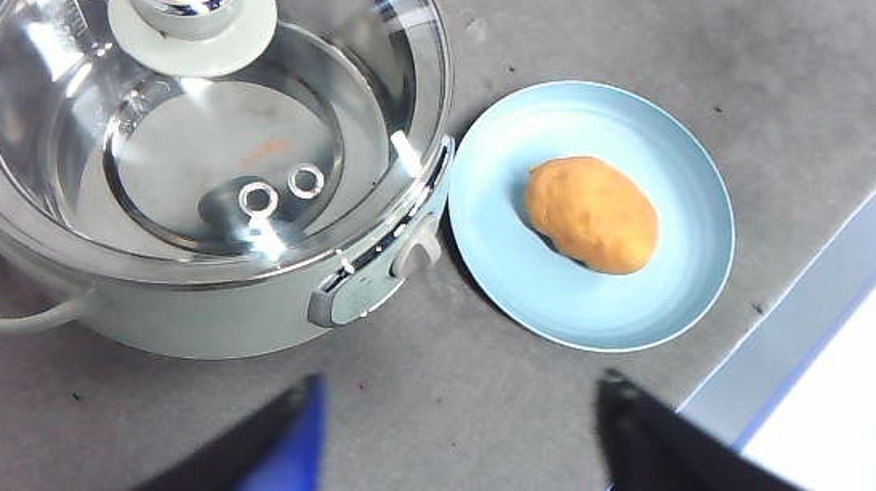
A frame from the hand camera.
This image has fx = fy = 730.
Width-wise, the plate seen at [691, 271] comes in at 19.9 cm.
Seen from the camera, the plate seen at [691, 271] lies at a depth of 49.5 cm.
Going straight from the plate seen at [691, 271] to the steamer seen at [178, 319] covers 32.8 cm.
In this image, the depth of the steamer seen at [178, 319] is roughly 33.7 cm.
